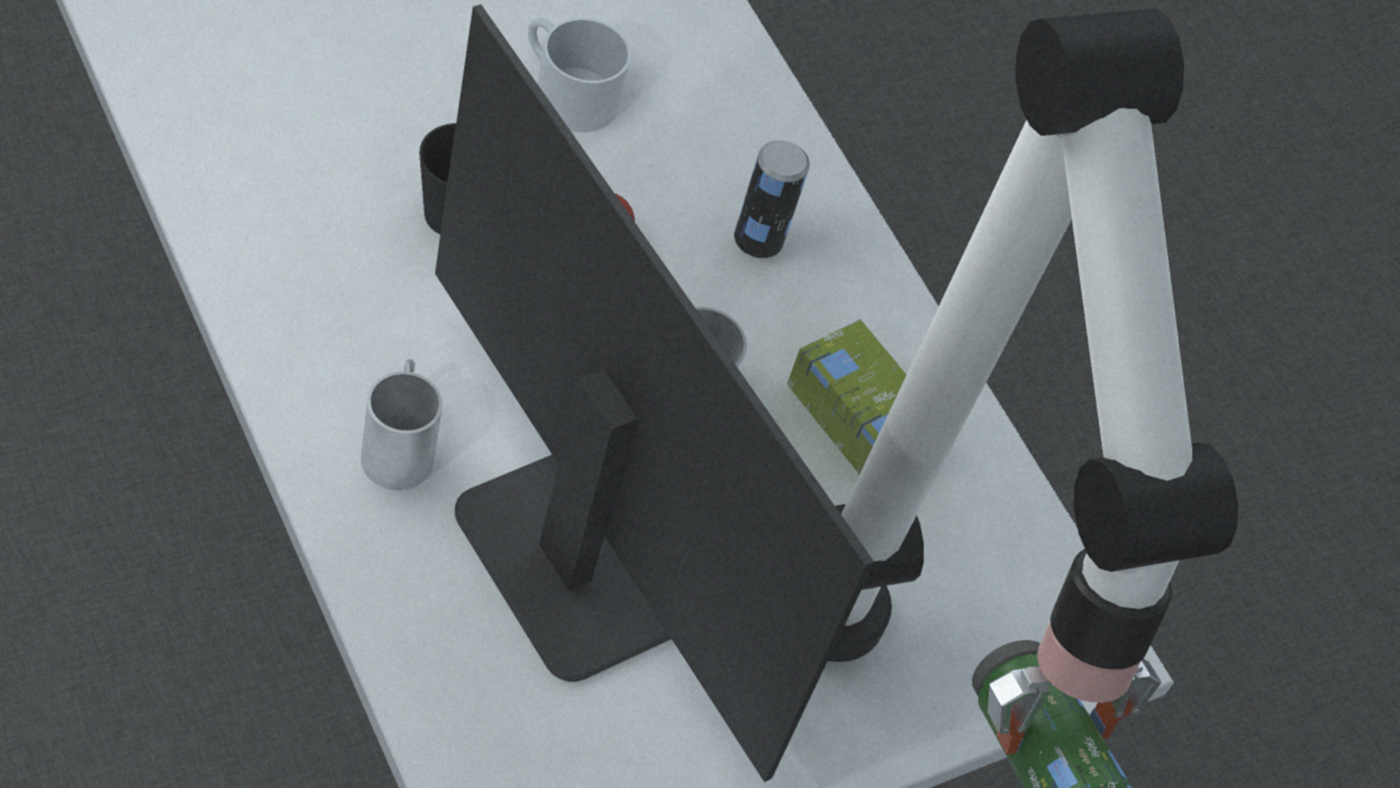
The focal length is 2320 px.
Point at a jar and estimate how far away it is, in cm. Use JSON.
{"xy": [1052, 732], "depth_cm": 171.7}
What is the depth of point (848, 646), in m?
2.126
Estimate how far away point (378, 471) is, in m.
2.153
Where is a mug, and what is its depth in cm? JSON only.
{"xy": [407, 412], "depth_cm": 218.0}
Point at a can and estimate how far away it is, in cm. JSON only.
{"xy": [771, 199], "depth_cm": 232.6}
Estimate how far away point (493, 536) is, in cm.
215.0
